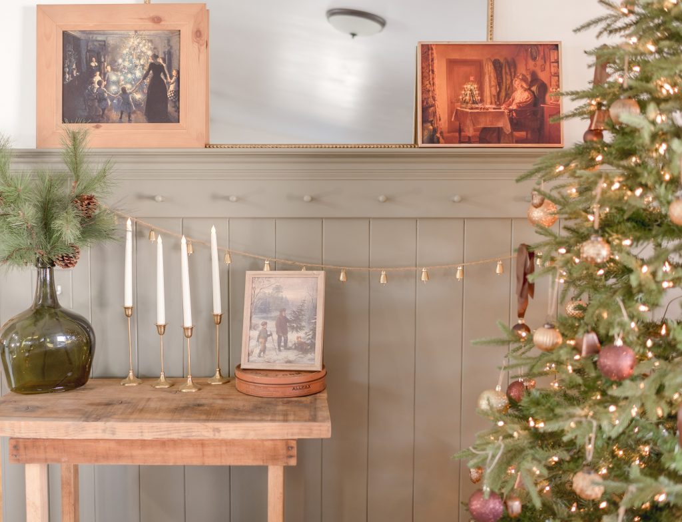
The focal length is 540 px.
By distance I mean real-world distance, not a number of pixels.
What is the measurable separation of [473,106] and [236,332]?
952 millimetres

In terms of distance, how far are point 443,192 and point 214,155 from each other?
0.66 m

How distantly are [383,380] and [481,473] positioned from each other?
1.55ft

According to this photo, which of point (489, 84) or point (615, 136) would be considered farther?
point (489, 84)

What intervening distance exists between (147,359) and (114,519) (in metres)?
0.49

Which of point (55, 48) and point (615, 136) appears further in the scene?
point (55, 48)

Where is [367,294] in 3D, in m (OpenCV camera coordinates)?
(0.08, 0.10, 1.60)

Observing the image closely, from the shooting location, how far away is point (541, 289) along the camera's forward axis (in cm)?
162

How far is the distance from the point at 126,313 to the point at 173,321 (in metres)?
0.14

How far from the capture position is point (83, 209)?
4.53 ft

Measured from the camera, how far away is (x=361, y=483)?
1.62 metres

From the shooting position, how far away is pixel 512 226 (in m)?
1.59

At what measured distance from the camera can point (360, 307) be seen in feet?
5.25

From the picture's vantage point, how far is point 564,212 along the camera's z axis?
42.3 inches

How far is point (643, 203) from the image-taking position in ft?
3.21

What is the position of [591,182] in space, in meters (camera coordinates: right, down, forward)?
(0.48, -0.15, 1.04)

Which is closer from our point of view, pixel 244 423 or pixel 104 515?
pixel 244 423

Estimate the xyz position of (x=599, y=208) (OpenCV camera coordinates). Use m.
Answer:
(0.49, -0.10, 1.02)

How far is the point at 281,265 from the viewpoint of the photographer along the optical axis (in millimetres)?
1596

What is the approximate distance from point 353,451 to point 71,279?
0.98 meters

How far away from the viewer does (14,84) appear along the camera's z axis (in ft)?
5.23
